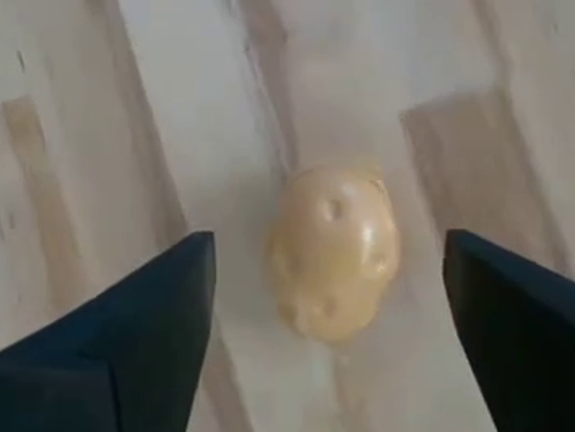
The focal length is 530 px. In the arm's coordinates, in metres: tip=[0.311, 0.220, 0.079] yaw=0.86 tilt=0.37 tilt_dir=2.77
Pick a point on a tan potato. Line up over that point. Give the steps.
Tan potato: at (333, 250)
Going straight down, the gripper lands at: (341, 220)
Gap right in the picture: about -0.002 m
Gap up in the picture: about -0.008 m
Picture right, in the arm's axes = (cos(yaw), sin(yaw)) = (cos(0.86), sin(0.86)) = (0.652, 0.758)
Picture up, in the arm's axes = (-sin(yaw), cos(yaw)) = (-0.758, 0.652)
Move = gap right * picture right + gap up * picture up = -0.002 * (0.652, 0.758) + (-0.008) * (-0.758, 0.652) = (0.005, -0.007) m
Target = tip + move = (0.311, 0.220) + (0.005, -0.007) = (0.316, 0.213) m
Distance to move = sqrt(0.005^2 + (-0.007)^2) = 0.009 m
Already lined up (within 0.02 m)? 0.009 < 0.02, so yes
